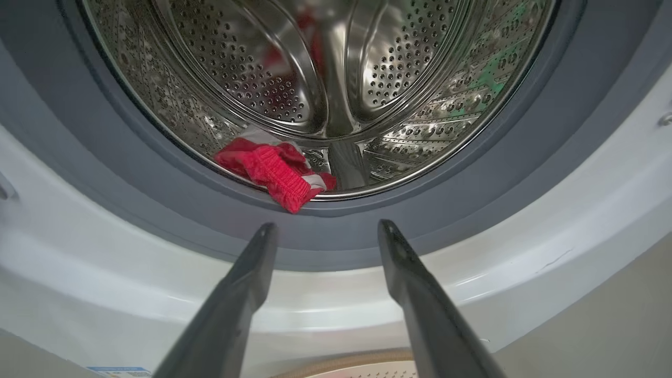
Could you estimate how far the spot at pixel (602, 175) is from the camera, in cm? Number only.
16.6

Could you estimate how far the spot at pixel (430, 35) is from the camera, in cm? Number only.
39.3

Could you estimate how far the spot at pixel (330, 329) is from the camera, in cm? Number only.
24.7

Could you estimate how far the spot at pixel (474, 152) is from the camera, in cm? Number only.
20.7

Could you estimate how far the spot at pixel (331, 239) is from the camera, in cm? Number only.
20.2

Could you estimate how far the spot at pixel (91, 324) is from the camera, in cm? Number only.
18.9

